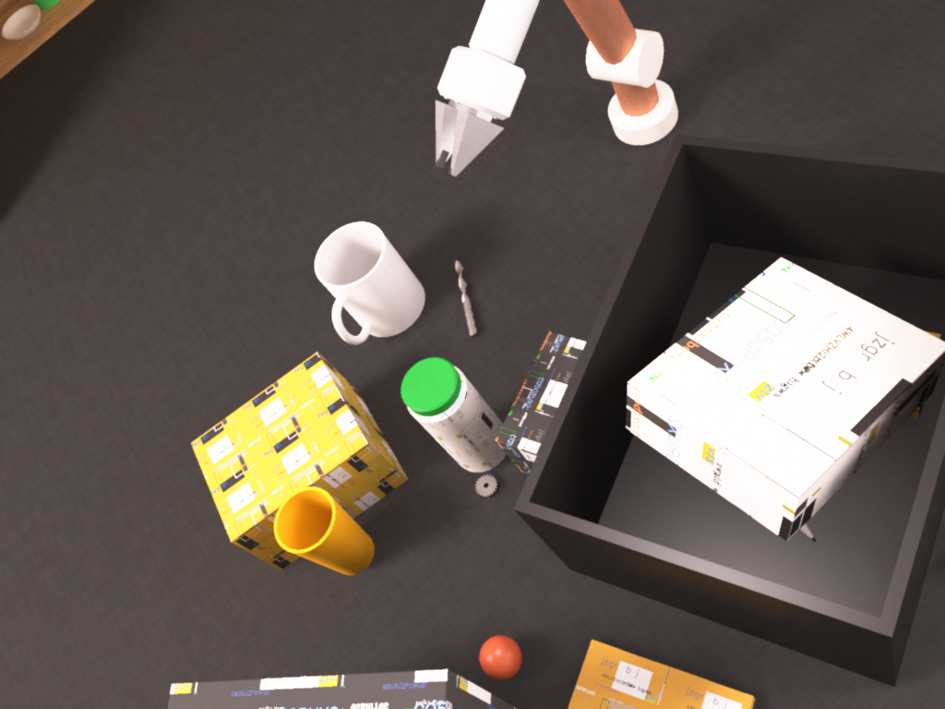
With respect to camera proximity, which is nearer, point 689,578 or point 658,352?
point 689,578

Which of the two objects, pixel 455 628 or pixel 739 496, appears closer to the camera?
pixel 739 496

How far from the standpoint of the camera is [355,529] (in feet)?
3.283

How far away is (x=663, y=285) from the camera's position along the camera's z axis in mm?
974

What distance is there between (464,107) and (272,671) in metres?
0.603

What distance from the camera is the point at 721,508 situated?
0.925 meters

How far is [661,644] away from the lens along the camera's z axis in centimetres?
88.8

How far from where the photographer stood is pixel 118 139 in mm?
1578

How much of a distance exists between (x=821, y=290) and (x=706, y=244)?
0.208 meters

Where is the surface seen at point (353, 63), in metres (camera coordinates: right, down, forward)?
(-0.176, -0.433, 1.453)

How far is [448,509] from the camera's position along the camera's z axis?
1.034 metres

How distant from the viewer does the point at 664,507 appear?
37.24 inches

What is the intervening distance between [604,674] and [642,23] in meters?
0.826

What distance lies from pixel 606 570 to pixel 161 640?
0.523m

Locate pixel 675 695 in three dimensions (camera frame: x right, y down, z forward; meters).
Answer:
(0.177, 0.297, 0.852)

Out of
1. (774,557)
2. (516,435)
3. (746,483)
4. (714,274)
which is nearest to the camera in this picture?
(746,483)

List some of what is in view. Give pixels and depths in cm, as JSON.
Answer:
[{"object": "box", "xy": [294, 455], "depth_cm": 101.6}]

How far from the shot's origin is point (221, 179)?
4.708ft
